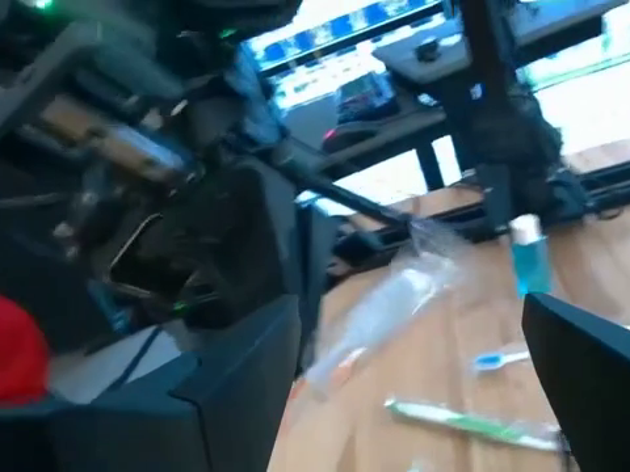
1. How far are you from the small blue bottle located at (529, 247)? Measure from the fingertips. Report lengths in cm. Roughly is fine. Digits only.
34
